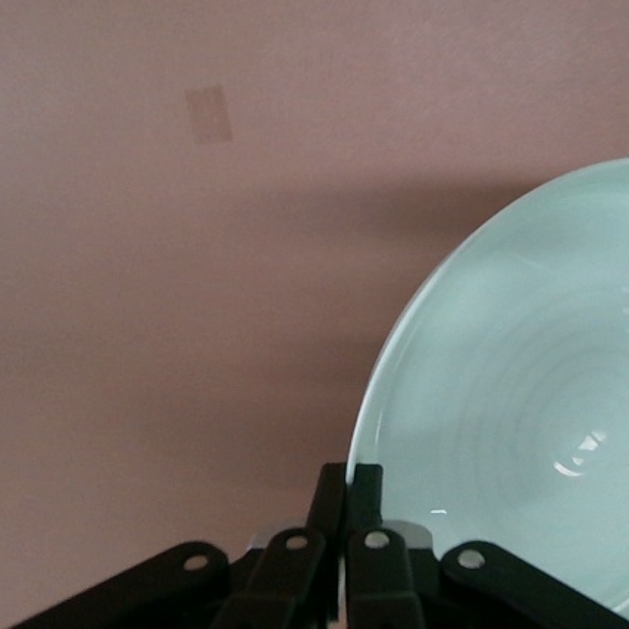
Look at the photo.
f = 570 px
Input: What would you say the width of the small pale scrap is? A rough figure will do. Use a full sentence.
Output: The breadth of the small pale scrap is about 2 cm.
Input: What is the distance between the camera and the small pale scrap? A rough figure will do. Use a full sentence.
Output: The range from the camera to the small pale scrap is 30 cm.
